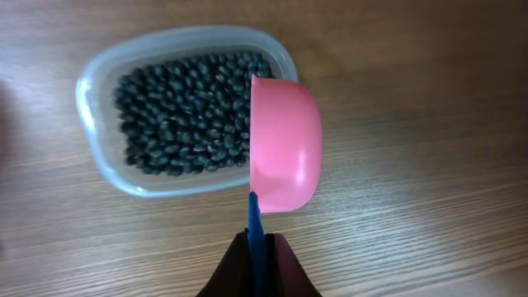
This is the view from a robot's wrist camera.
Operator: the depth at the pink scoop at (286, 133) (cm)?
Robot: 10.8cm
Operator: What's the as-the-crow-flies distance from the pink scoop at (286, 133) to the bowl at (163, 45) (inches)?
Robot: 4.9in
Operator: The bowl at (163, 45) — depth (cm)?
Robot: 18.2cm
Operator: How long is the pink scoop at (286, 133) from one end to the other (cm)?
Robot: 5.9cm
